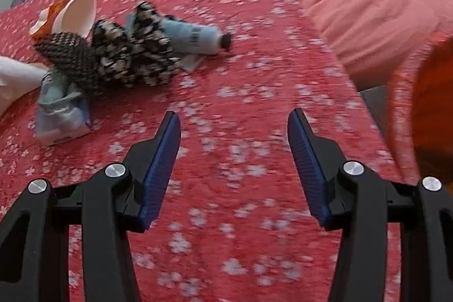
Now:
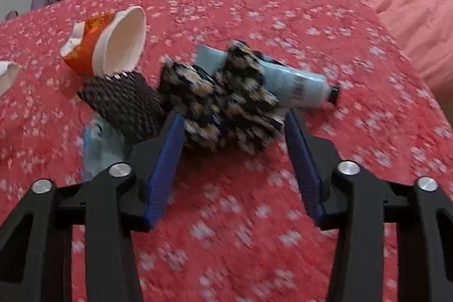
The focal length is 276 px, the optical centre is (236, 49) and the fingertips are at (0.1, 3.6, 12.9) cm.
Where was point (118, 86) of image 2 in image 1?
[62, 42]
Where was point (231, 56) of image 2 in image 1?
[137, 12]
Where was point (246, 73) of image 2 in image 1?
[146, 23]
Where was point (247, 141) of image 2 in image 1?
[150, 76]
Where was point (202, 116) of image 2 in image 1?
[115, 55]
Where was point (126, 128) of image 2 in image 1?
[68, 72]
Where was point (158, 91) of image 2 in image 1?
[91, 45]
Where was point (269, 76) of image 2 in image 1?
[172, 29]
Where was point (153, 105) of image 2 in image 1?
[87, 56]
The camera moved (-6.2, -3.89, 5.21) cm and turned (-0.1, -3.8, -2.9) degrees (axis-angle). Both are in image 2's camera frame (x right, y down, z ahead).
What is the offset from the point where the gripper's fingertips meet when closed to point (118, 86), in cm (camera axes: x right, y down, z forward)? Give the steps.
In image 1: (62, 42)
Lens distortion: too large to triangulate
Depth by eye ≈ 16.4 cm
Right of the camera ≈ -7.6 cm
Down from the camera ≈ 2.4 cm
From the fingertips = (right, down, depth) − fingertips = (-7.6, 2.4, 16.4) − (0.1, 3.6, 12.9) = (-7.7, -1.2, 3.5) cm
If I closed now, would that point be between the fingertips? no
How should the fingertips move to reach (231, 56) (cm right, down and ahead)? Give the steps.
In image 1: (137, 12)
Lens distortion: too large to triangulate
Depth by eye ≈ 17.0 cm
Right of the camera = (x − centre x) × depth ÷ focal length = (231 − 236) × 17.0 ÷ 276 = -0.3 cm
Down from the camera = (y − centre y) × depth ÷ focal length = (56 − 49) × 17.0 ÷ 276 = 0.4 cm
From the fingertips = (right, down, depth) − fingertips = (-0.3, 0.4, 17.0) − (0.1, 3.6, 12.9) = (-0.4, -3.2, 4.1) cm
If I closed now, would that point be between the fingertips? no
